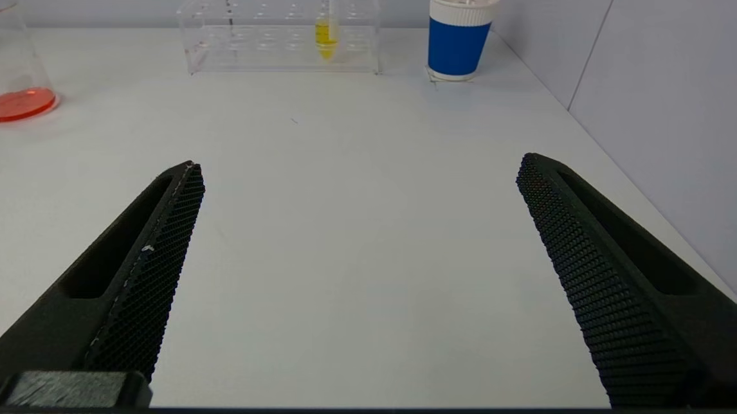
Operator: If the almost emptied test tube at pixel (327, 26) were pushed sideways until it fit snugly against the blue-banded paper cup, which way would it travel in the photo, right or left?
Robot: right
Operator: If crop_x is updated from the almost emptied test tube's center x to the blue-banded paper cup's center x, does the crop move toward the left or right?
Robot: right
